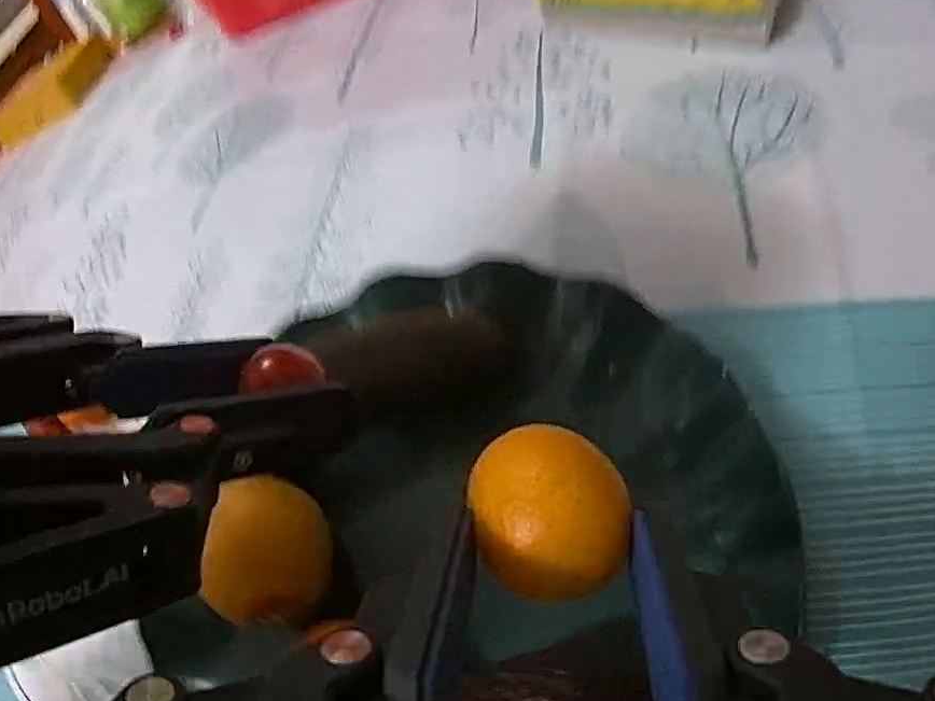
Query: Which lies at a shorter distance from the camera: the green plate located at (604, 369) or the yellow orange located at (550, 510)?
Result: the yellow orange
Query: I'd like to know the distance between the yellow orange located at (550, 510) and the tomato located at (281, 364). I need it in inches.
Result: 3.6 inches
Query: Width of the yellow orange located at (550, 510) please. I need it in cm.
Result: 2.9 centimeters
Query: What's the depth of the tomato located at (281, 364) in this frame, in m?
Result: 0.165 meters
